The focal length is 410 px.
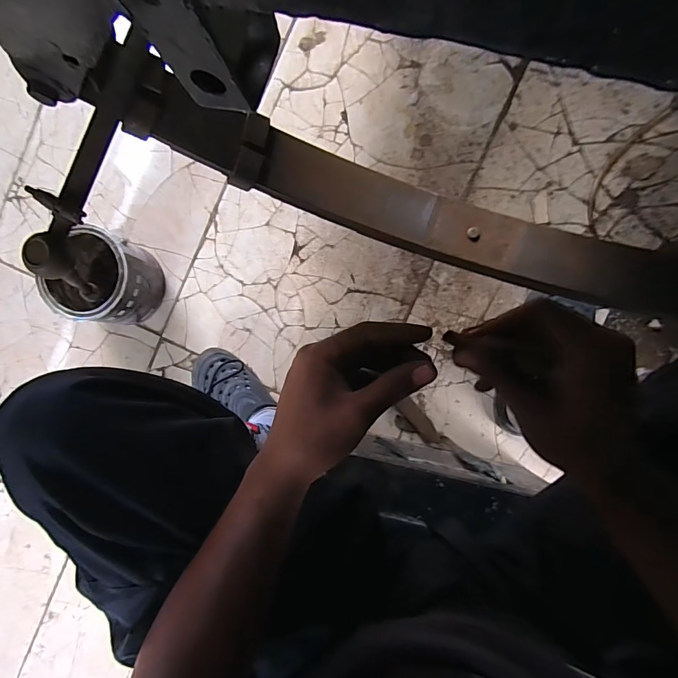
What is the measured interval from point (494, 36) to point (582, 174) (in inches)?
26.24

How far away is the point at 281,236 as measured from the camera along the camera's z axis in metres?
0.760

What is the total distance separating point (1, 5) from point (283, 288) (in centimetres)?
53.7

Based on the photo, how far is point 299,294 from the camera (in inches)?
29.78

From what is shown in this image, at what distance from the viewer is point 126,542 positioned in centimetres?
28.2

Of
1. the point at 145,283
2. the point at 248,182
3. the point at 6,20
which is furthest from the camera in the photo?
the point at 145,283

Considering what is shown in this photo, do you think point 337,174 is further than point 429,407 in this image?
No

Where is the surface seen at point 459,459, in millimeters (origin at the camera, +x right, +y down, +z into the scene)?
(189, 196, 687)

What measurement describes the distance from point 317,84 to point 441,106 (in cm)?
21.8

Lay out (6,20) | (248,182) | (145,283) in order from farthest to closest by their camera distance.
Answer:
1. (145,283)
2. (248,182)
3. (6,20)

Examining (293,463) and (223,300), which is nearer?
(293,463)

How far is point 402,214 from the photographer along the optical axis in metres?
0.494

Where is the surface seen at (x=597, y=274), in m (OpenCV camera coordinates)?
(0.279, -0.069, 0.503)

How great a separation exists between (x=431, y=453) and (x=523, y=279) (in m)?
0.344

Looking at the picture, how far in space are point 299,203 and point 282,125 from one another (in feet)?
1.244

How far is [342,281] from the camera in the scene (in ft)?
2.509

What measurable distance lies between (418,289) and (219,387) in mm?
391

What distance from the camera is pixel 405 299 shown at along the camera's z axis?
0.762 m

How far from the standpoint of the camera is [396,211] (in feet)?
1.615

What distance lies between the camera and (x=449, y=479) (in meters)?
0.530

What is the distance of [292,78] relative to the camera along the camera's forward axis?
2.503ft

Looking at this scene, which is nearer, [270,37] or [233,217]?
[270,37]

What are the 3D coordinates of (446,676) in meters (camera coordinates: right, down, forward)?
(0.078, 0.253, 0.308)
